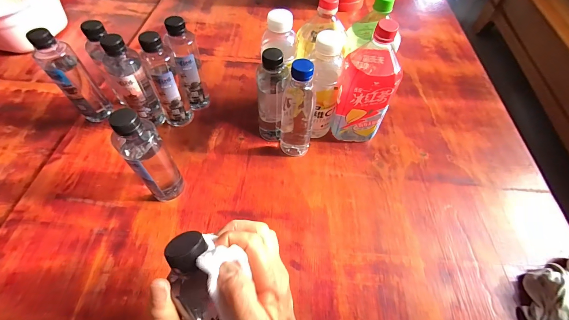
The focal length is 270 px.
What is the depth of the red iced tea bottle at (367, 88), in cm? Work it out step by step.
Edges: (383, 18), (356, 141)
Physical span ≈ 21.7 cm
Span in the image = √((383 - 356)² + (141 - 18)²) = 126 px
Depth = focal length × physical span / span in the image = 270 × 21.7 / 126 = 46.5 cm
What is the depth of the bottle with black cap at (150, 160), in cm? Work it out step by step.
Edges: (113, 111), (180, 194)
Physical span ≈ 15.2 cm
Span in the image = √((180 - 113)² + (194 - 111)²) = 107 px
Depth = focal length × physical span / span in the image = 270 × 15.2 / 107 = 38.4 cm
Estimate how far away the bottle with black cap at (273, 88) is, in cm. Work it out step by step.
Edges: (276, 48), (263, 138)
Physical span ≈ 15.9 cm
Span in the image = √((276 - 263)² + (138 - 48)²) = 91 px
Depth = focal length × physical span / span in the image = 270 × 15.9 / 91 = 47.2 cm
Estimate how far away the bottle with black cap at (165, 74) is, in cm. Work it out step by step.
Edges: (145, 31), (183, 126)
Physical span ≈ 18.3 cm
Span in the image = √((183 - 145)² + (126 - 31)²) = 102 px
Depth = focal length × physical span / span in the image = 270 × 18.3 / 102 = 48.4 cm
